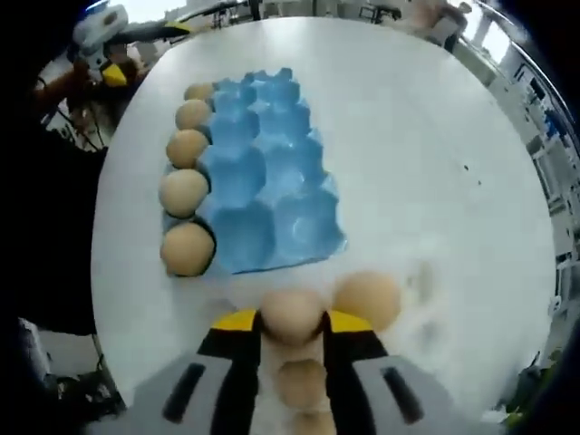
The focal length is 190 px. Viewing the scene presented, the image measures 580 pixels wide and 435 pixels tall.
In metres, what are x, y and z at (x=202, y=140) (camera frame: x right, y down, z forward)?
(-0.080, -0.074, 0.145)

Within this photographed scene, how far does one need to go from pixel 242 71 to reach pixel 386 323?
14.90 inches

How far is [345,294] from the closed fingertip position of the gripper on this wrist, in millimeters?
29

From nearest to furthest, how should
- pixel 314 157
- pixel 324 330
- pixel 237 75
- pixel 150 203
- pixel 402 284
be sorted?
pixel 324 330 < pixel 402 284 < pixel 314 157 < pixel 150 203 < pixel 237 75

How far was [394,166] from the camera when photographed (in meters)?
0.180

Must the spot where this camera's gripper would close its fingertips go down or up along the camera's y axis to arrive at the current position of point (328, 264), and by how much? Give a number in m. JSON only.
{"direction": "up", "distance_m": 0.028}

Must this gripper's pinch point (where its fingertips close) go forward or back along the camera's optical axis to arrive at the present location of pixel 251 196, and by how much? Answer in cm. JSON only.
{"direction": "forward", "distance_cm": 1.9}

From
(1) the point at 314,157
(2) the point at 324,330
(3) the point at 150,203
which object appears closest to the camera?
(2) the point at 324,330

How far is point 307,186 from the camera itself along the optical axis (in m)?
0.148

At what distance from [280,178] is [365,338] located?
12.3 centimetres

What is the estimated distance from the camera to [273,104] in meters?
0.177

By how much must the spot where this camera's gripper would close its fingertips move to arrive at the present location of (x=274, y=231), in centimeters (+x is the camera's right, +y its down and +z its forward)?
(-2.4, -4.9, 0.7)

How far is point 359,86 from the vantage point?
21.9cm

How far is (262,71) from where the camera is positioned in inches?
7.50

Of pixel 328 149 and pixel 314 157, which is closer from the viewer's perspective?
pixel 314 157

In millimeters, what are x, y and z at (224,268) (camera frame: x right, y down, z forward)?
(-48, 32, 126)

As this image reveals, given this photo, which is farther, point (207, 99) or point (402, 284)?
point (207, 99)

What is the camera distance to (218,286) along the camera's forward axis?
12.3 cm

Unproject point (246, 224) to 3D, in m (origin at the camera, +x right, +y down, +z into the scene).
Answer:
(-0.035, 0.001, 0.143)

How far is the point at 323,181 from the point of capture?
0.142 metres

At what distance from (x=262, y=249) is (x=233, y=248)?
0.86 inches

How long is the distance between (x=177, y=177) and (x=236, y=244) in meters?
0.071

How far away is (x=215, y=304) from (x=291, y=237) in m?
0.074

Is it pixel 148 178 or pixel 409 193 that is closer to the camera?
pixel 409 193

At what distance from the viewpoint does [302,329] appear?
92 millimetres

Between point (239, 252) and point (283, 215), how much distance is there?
41 mm

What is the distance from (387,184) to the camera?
0.572ft
